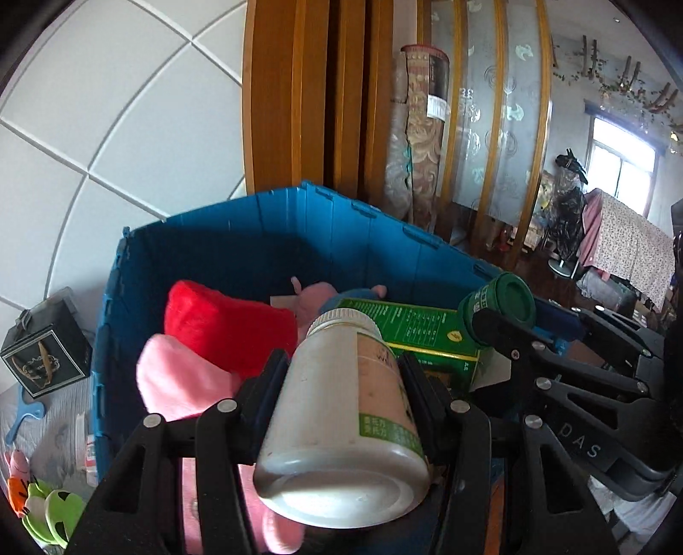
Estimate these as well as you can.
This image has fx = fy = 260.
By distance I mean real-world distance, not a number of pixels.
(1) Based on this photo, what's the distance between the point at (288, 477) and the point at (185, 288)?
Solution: 5.7 in
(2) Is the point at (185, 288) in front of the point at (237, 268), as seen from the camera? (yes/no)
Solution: yes
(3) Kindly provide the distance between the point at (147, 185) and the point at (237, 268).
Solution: 13.5 in
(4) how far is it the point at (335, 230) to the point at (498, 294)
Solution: 14.8 in
